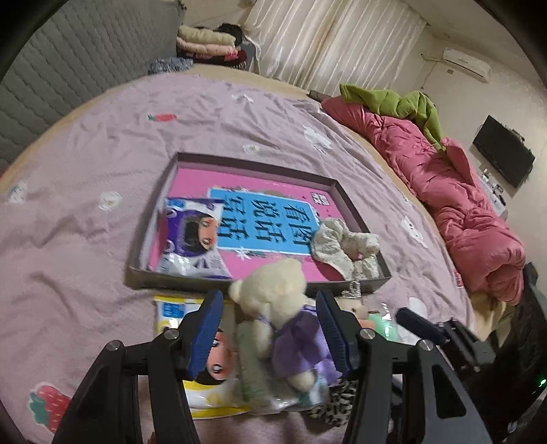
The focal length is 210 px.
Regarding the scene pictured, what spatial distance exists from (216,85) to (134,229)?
75.0 centimetres

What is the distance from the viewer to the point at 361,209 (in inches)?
15.60

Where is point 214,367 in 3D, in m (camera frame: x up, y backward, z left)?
(-0.105, -0.143, 0.047)

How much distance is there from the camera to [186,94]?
0.50 meters

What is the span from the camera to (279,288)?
14.9 cm

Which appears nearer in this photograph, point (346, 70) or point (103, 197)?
point (103, 197)

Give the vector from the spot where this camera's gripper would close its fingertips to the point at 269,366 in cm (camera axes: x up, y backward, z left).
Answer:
(-5.6, 0.2, 0.1)

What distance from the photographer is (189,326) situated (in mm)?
82

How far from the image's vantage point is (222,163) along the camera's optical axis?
32.3 cm

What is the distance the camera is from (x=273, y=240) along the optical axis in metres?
0.27

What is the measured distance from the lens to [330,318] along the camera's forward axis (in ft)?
0.30

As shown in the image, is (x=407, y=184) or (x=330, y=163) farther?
(x=407, y=184)

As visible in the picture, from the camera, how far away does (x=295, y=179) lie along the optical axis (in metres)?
0.37

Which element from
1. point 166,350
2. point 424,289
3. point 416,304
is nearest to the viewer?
point 166,350

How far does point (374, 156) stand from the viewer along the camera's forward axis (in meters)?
0.74

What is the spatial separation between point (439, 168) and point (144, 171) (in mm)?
1004

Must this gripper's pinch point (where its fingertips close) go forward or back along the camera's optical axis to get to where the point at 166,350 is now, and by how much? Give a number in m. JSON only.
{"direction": "back", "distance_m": 0.066}

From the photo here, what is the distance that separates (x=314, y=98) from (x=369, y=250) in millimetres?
1329

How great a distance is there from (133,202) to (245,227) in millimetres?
154

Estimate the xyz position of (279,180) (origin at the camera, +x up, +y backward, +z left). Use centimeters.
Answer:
(10.5, -36.7, -1.4)

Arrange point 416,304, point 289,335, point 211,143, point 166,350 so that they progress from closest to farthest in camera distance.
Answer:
point 166,350
point 289,335
point 416,304
point 211,143

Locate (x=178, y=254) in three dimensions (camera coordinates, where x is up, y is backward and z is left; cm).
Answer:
(-1.5, -18.2, 8.7)

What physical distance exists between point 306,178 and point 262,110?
366 millimetres

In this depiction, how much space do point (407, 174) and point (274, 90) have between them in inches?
31.73

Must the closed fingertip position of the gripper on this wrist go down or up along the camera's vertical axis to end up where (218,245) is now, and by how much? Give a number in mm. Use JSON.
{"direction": "up", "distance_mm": 27}

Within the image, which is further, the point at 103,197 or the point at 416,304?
the point at 416,304

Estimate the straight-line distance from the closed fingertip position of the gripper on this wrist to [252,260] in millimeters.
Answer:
107
